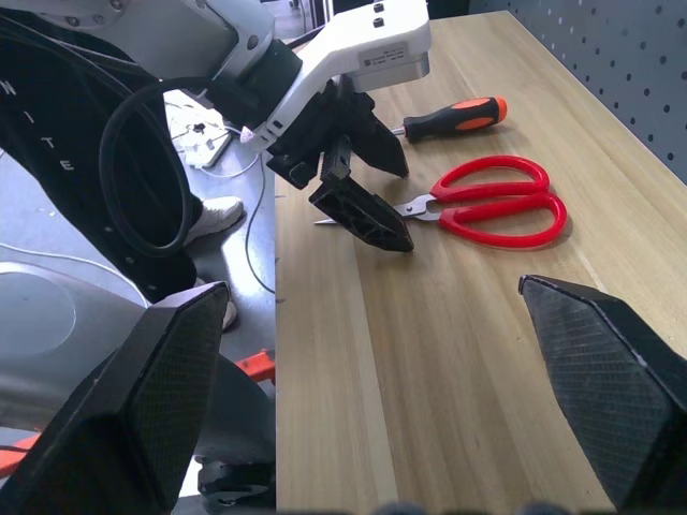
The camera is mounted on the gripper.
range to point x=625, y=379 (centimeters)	6.6
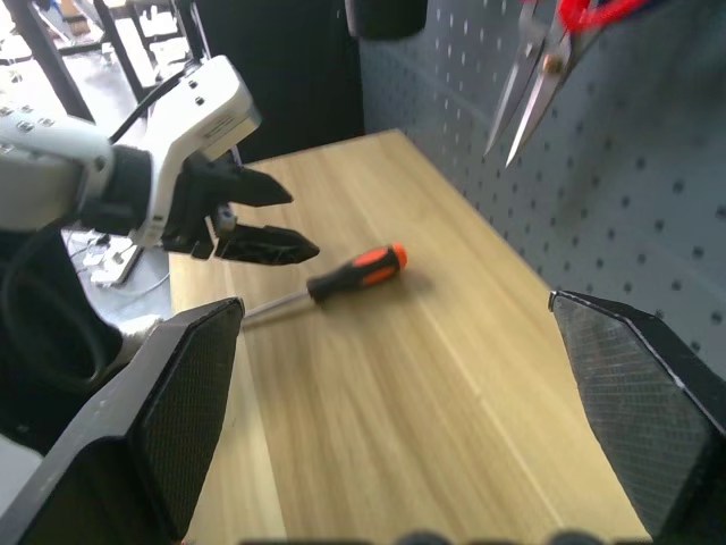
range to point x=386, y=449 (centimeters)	27.0
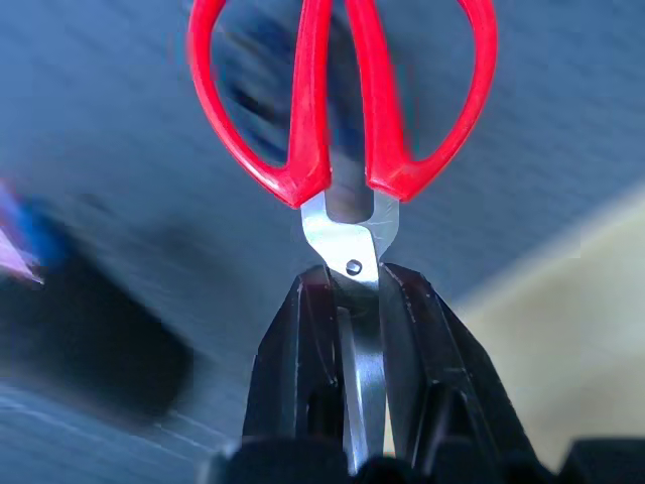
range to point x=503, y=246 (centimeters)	33.7
